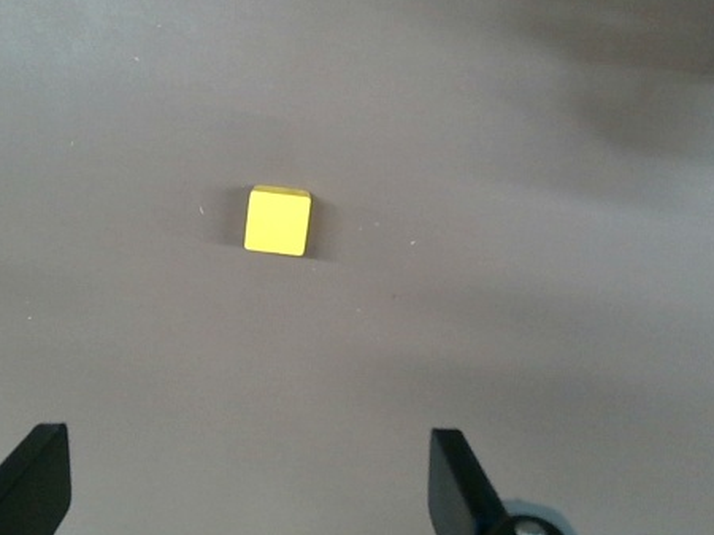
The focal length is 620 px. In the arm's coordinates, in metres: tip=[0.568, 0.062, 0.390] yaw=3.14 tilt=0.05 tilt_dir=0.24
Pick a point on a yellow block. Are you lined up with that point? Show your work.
Yellow block: at (280, 210)
Spot straight below the gripper: (297, 238)
Error right in the picture ≈ -0.015 m
Error up in the picture ≈ 0.024 m
Picture right, in the arm's axes = (cos(yaw), sin(yaw)) = (cos(3.14), sin(3.14)) = (-1.000, 0.002)
Picture up, in the arm's axes = (-sin(yaw), cos(yaw)) = (-0.002, -1.000)
Move = error right · picture right + error up · picture up = -0.015 · (-1.000, 0.002) + 0.024 · (-0.002, -1.000) = (0.015, -0.024) m
Target = tip + move = (0.568, 0.062) + (0.015, -0.024) = (0.583, 0.038) m
Length of the move = √(0.015² + (-0.024)²) = 0.028 m
Lined up (within 0.02 m)? 0.028 ≥ 0.02, so no
